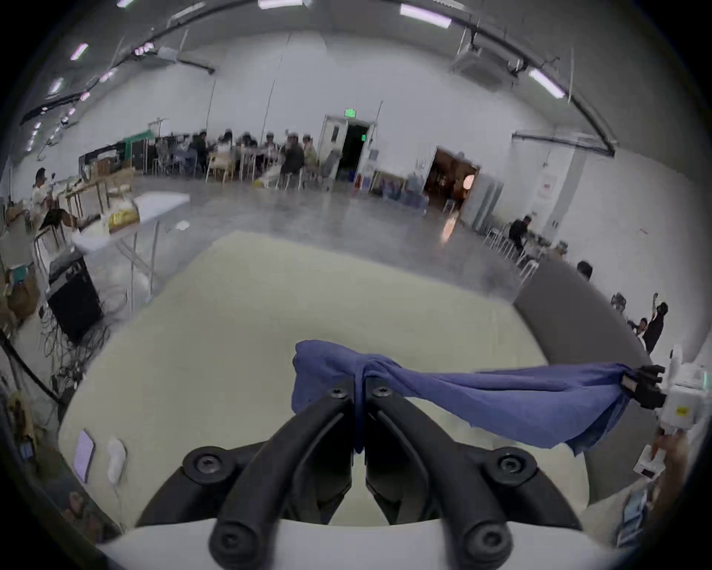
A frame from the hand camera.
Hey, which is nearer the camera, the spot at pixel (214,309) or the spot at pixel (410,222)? The spot at pixel (214,309).
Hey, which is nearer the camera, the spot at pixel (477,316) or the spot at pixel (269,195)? The spot at pixel (477,316).
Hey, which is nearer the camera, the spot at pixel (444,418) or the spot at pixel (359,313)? The spot at pixel (444,418).
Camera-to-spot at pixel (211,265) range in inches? About 33 in.
